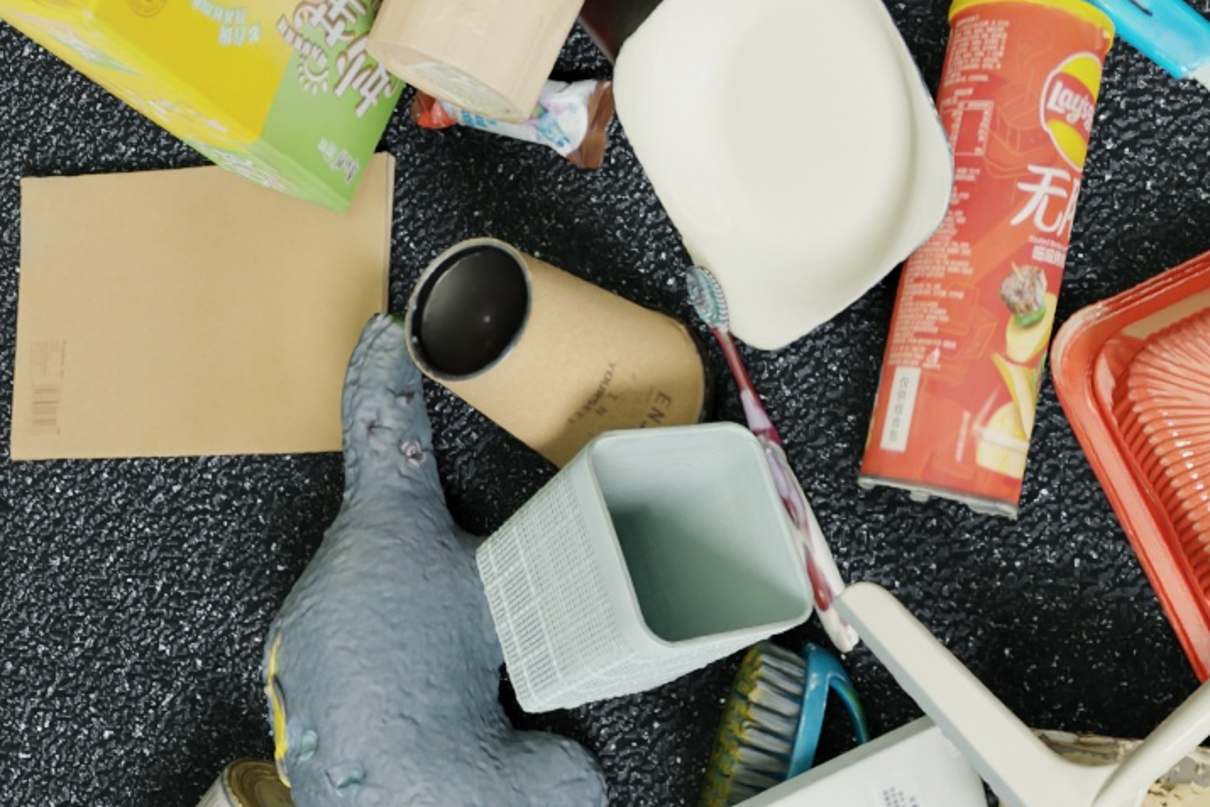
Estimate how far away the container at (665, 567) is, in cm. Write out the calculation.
Edges: (487, 607), (784, 509)
True span parallel to the image plane ≈ 13.1 cm
Apparent span = √((784 - 487)² + (607 - 509)²) = 313 px
Focal length ≈ 1550 px
Distance = focal length × true span / apparent span = 1550 × 13.1 / 313 = 64.9 cm
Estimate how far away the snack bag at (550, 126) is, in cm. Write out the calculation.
Edges: (414, 118), (611, 118)
True span parallel to the image plane ≈ 9.5 cm
Apparent span = 611 - 414 = 197 px
Distance = focal length × true span / apparent span = 1550 × 9.5 / 197 = 74.7 cm
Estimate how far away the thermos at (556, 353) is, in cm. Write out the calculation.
Edges: (411, 295), (696, 423)
True span parallel to the image plane ≈ 13.4 cm
Apparent span = √((696 - 411)² + (423 - 295)²) = 312 px
Distance = focal length × true span / apparent span = 1550 × 13.4 / 312 = 66.6 cm
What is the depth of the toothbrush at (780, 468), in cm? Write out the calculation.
Edges: (692, 265), (852, 649)
True span parallel to the image plane ≈ 18.6 cm
Apparent span = √((852 - 692)² + (649 - 265)²) = 416 px
Distance = focal length × true span / apparent span = 1550 × 18.6 / 416 = 69.3 cm
